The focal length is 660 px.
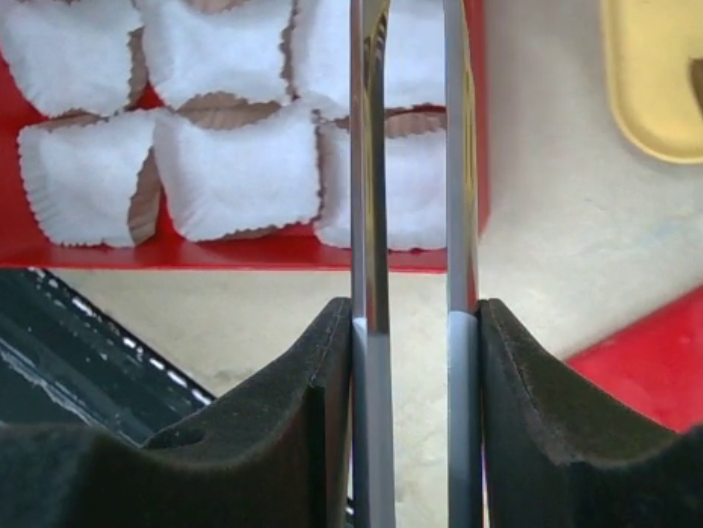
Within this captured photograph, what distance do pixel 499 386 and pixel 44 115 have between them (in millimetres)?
341

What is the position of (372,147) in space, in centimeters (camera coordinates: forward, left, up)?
(12.7, -0.4, 2.3)

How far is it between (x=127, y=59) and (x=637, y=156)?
248 mm

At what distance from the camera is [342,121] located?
0.30m

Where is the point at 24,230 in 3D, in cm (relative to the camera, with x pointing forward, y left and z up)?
(36.6, 17.1, 1.8)

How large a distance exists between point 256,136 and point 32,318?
0.639 ft

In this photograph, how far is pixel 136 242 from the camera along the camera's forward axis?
0.36 m

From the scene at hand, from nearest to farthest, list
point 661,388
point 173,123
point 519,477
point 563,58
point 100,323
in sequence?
point 519,477 < point 563,58 < point 661,388 < point 173,123 < point 100,323

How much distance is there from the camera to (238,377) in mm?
396

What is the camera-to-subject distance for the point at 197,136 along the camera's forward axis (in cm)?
34.6

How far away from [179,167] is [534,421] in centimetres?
30.1

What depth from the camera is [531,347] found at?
108 millimetres

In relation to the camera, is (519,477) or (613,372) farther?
(613,372)

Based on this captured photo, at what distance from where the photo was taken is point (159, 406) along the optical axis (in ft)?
1.36

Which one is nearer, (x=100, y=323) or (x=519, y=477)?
(x=519, y=477)

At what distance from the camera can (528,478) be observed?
0.217ft

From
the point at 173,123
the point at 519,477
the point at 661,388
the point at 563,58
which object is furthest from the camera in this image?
the point at 173,123

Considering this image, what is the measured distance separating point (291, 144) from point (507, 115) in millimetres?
107

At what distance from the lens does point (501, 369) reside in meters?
0.10

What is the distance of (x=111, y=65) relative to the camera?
13.11 inches

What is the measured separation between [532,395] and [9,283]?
1.324 feet

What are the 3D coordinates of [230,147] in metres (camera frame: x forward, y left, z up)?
(0.343, 0.060, 0.060)

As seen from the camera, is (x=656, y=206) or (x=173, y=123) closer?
(x=656, y=206)
